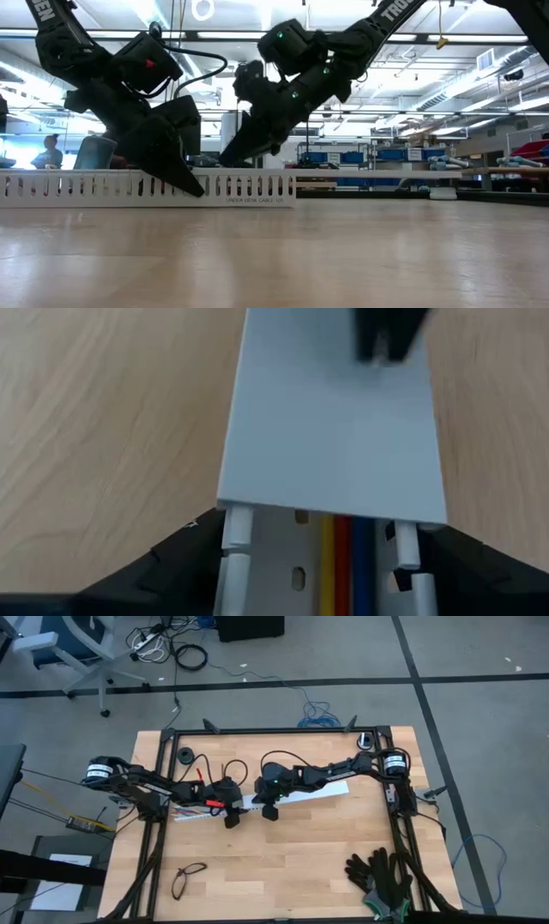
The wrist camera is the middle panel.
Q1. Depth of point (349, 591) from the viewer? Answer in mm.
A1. 112 millimetres

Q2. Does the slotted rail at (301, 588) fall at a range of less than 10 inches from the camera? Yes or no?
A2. yes

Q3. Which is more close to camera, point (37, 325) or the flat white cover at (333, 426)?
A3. the flat white cover at (333, 426)

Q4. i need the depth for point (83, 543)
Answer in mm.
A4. 119 millimetres

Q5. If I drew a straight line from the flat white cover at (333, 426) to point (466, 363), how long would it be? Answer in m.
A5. 0.120 metres

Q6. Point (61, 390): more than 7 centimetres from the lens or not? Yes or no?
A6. yes

